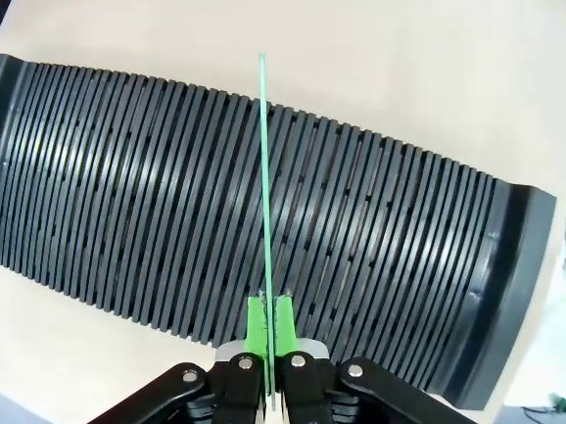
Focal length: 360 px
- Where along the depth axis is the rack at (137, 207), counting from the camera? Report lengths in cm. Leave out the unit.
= 23.2
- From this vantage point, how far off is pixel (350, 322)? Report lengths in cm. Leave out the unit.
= 23.7
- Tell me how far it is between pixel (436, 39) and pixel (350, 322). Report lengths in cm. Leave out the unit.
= 23.6
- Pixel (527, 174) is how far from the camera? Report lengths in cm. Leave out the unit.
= 25.9
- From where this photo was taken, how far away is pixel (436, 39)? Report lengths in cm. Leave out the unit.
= 25.3
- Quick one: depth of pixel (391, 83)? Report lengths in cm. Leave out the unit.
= 25.4
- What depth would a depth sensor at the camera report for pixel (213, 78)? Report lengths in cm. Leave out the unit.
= 25.1
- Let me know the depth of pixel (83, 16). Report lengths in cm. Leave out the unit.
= 24.4
